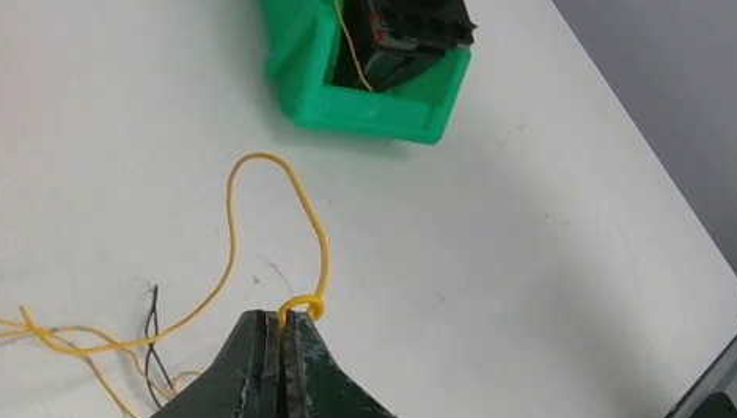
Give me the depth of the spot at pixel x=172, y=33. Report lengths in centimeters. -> It's 44.3 cm away.
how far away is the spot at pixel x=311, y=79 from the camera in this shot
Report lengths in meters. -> It's about 0.426 m away.
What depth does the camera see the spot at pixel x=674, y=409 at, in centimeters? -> Depth: 56.0 cm.
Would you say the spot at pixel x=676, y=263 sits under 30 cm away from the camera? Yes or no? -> No
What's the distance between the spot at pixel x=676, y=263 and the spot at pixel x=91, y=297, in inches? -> About 21.0 in, straight-line.
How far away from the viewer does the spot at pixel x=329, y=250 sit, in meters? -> 0.434 m.
